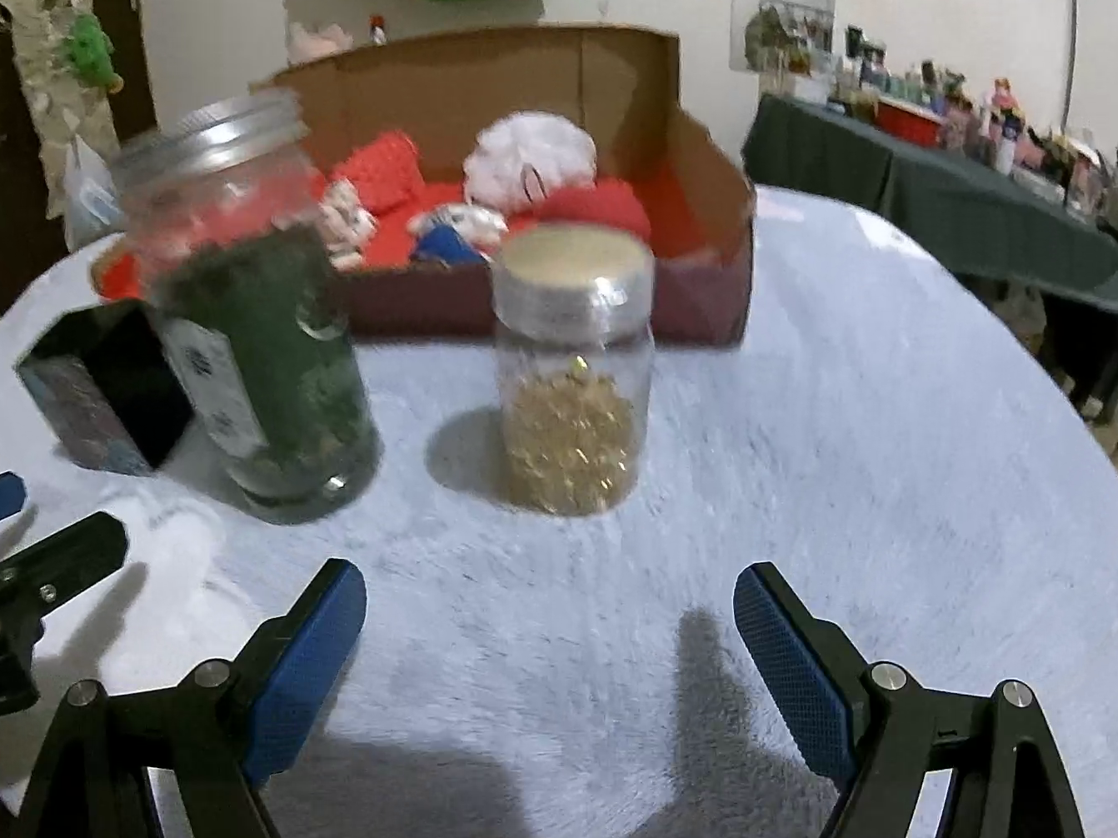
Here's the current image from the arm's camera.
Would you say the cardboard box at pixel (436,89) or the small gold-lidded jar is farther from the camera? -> the cardboard box
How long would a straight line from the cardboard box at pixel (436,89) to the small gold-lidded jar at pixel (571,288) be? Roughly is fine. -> 14 inches
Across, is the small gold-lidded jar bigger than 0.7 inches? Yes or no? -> yes
